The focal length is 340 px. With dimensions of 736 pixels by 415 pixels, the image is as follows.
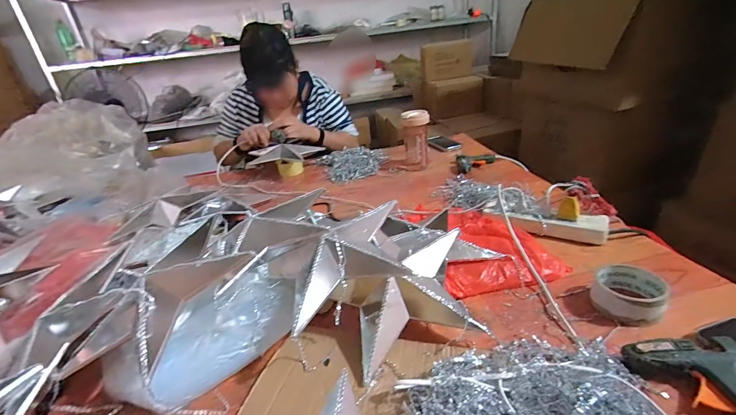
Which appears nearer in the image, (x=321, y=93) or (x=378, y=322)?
(x=378, y=322)

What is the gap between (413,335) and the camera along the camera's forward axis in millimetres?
483

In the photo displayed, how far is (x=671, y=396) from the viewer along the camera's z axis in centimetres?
36.9

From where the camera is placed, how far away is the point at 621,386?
365 millimetres

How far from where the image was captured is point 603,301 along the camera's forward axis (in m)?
0.485

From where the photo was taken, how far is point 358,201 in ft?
3.020

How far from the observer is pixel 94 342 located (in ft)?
1.758

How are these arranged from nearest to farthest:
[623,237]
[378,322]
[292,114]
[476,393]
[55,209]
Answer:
[476,393], [378,322], [623,237], [55,209], [292,114]

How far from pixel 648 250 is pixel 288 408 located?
64.5 cm

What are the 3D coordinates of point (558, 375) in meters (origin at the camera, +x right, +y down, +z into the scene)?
(0.211, 0.185, 0.377)

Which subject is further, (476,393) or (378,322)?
(378,322)

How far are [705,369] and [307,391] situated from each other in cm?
44.3

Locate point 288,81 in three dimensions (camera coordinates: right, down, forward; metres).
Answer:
(-0.307, -0.483, 1.312)

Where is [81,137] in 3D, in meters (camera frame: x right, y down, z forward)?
(-1.065, -0.261, 1.270)

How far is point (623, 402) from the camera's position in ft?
1.127

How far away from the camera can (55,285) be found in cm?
61.6

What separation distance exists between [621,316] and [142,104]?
2625 mm

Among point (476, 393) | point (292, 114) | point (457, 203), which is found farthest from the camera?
point (292, 114)

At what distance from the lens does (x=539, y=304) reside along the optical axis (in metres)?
0.517

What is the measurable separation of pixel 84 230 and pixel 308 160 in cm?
71.9

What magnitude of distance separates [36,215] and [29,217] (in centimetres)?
2.0

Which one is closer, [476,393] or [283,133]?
[476,393]

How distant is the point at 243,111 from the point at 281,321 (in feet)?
3.651
